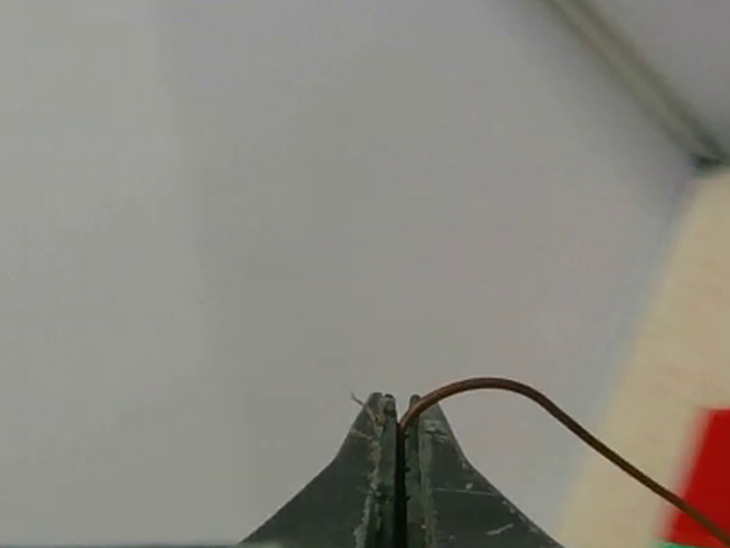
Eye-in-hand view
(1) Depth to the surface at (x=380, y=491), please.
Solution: About 3.7 inches.
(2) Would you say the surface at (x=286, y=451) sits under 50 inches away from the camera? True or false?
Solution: True.
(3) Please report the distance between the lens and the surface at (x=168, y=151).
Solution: About 27.7 inches.
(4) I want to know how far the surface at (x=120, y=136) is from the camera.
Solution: About 27.0 inches.
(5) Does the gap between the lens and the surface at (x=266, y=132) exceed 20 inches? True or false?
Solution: True.
